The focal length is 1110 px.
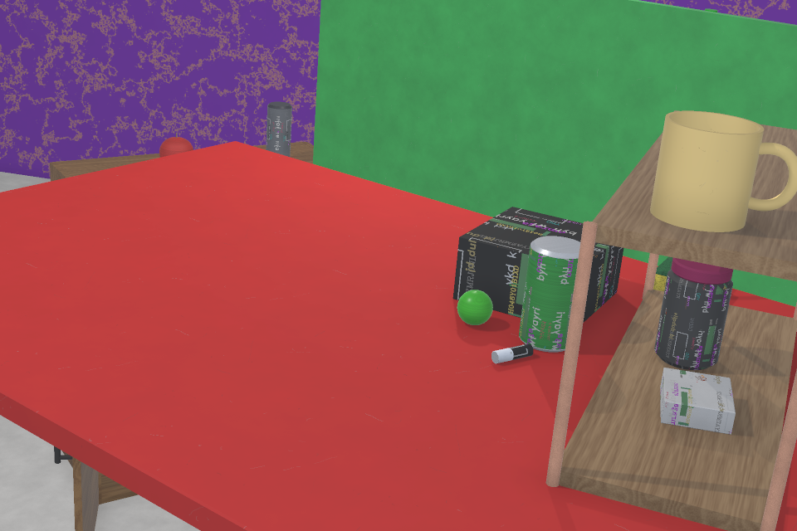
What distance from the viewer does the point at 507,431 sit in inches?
43.13

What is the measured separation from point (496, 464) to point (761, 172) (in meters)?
0.40

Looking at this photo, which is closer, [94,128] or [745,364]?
[745,364]

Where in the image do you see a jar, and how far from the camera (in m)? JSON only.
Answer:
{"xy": [693, 314], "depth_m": 1.196}

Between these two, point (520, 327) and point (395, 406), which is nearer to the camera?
point (395, 406)

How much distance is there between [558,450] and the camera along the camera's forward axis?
99.1 centimetres

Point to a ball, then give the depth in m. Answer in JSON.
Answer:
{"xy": [475, 307], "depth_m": 1.307}

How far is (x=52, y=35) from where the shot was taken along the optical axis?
13.864 feet

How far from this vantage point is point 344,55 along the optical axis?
213.5 centimetres

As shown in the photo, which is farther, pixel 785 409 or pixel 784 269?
pixel 785 409

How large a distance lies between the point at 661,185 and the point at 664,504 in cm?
28.1

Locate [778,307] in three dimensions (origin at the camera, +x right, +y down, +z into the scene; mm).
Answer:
(503, 56, 1464)

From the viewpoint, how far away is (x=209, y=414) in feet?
3.54

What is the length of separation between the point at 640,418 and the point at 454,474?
218 mm

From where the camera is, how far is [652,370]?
121.6cm

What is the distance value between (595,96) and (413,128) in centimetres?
38.5

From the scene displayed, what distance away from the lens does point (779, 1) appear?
3610mm

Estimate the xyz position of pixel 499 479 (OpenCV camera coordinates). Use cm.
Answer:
(9.2, 19.5, 101.0)

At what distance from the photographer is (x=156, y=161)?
6.150 feet
